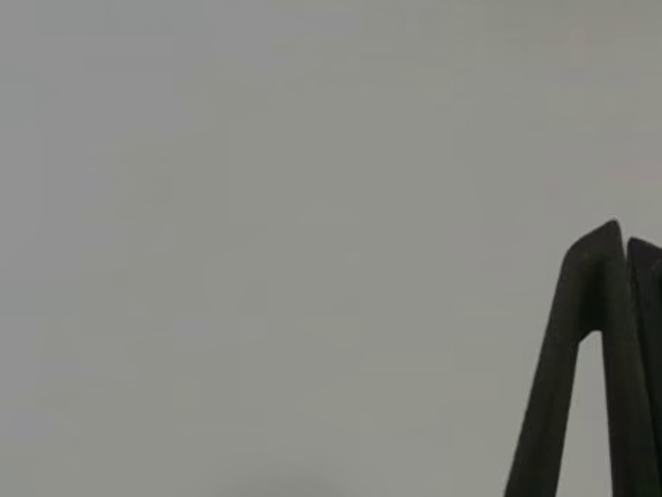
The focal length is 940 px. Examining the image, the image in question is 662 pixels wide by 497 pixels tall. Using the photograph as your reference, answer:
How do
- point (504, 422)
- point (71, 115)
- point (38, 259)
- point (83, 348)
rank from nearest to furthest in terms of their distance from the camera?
point (504, 422), point (83, 348), point (38, 259), point (71, 115)

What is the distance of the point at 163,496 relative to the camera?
10.83 inches

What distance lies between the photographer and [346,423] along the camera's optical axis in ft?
0.910

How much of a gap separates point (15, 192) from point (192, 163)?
0.064 m

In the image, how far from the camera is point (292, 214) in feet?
1.111

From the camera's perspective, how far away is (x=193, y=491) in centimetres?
27.4

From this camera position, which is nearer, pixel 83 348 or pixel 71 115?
pixel 83 348

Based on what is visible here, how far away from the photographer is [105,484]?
282 mm

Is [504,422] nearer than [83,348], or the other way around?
[504,422]

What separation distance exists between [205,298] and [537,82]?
0.151 m

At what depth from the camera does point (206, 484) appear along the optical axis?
0.901ft

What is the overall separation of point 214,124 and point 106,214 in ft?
0.178

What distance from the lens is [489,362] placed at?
28.0cm

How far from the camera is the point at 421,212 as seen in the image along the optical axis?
0.328 meters

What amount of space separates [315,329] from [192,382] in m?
0.040

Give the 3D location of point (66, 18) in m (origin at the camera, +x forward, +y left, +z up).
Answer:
(0.446, 0.111, 0.099)

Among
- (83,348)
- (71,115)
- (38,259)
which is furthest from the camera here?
(71,115)

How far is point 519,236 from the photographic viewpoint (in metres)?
0.311

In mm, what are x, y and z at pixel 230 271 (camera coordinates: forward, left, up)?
(328, 31, -8)

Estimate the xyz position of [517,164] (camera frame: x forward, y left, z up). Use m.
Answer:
(0.334, -0.067, 0.030)

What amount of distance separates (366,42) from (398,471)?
199mm

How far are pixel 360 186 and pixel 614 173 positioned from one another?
0.091 meters
